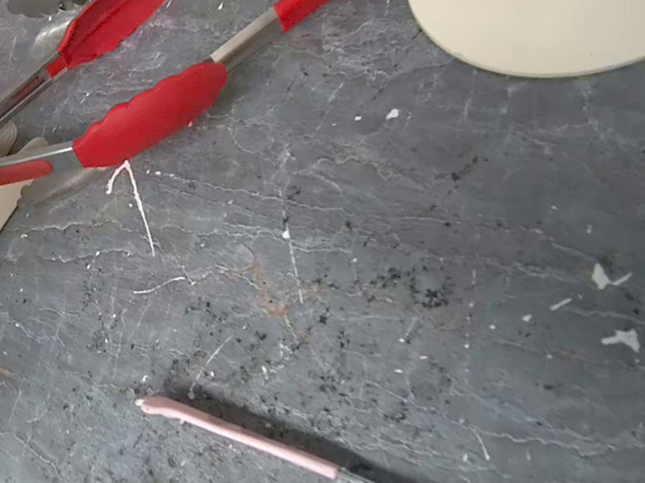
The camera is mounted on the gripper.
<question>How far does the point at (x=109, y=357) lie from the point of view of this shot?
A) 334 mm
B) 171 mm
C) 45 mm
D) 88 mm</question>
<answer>A) 334 mm</answer>
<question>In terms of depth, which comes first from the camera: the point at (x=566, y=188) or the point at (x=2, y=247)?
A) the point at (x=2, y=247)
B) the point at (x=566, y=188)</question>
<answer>B) the point at (x=566, y=188)</answer>
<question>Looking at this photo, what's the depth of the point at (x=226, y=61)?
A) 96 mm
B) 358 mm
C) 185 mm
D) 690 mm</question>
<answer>B) 358 mm</answer>
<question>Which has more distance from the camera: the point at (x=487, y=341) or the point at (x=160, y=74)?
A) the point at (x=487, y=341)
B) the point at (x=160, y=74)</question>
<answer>B) the point at (x=160, y=74)</answer>
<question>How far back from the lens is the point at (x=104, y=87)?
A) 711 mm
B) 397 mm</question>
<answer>B) 397 mm</answer>
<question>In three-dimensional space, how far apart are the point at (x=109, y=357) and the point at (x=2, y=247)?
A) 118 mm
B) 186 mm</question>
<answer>A) 118 mm</answer>
